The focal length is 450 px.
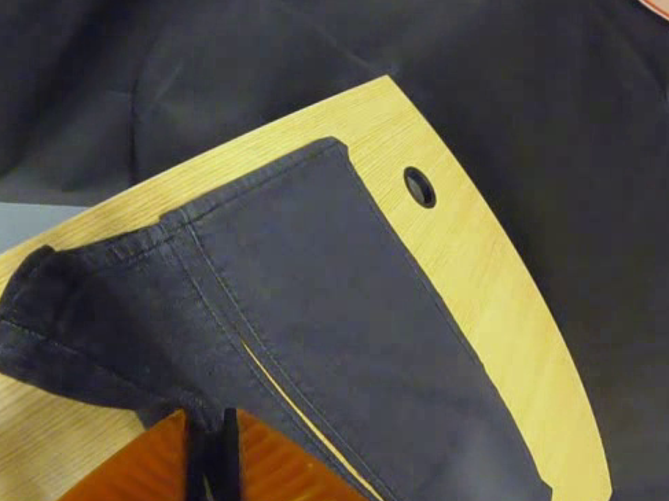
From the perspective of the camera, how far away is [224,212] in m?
0.288

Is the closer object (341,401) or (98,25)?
(341,401)

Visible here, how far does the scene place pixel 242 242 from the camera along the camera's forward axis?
0.290 m

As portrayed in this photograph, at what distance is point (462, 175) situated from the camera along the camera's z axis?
1.916 feet

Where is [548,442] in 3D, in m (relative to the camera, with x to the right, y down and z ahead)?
(0.320, 0.297, 0.509)

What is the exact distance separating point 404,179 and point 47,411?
41.0 cm

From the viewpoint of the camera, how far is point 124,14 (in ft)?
1.628

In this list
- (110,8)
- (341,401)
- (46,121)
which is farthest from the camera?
(46,121)

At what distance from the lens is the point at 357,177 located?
0.400 meters

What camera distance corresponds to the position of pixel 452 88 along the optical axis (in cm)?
59.3

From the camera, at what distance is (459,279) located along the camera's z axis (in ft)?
1.529

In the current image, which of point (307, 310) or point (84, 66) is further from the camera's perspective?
point (84, 66)

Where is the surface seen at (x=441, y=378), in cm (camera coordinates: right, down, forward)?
(10.3, 12.9, 37.9)

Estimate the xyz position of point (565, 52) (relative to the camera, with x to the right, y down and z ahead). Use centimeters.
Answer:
(33.2, -28.1, 47.6)

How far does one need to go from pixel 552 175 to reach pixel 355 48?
36.7cm

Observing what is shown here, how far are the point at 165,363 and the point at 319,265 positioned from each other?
0.478 feet

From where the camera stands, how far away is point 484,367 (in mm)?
440

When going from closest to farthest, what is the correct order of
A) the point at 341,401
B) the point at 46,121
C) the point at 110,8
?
the point at 341,401 → the point at 110,8 → the point at 46,121

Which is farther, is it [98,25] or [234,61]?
[234,61]

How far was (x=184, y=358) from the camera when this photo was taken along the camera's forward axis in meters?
0.232

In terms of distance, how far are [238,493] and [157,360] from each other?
0.471 ft

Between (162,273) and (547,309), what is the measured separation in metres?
0.588

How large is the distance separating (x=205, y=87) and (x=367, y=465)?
67.0 cm
